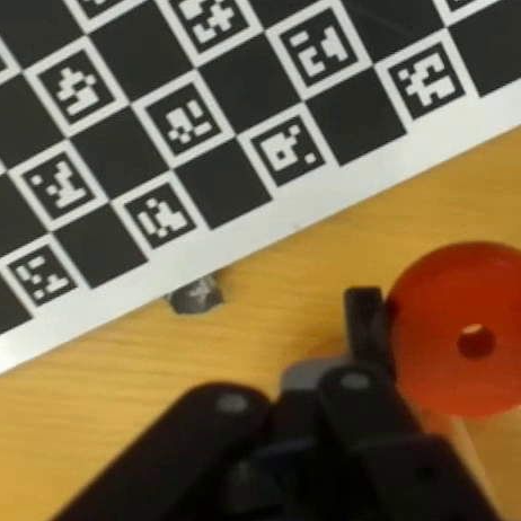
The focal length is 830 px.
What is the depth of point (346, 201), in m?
0.221
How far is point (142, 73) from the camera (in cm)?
21.0
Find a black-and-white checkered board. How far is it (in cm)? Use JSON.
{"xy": [255, 6], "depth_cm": 20.2}
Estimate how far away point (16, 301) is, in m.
0.237
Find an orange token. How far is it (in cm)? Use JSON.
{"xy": [475, 299], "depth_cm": 15.5}
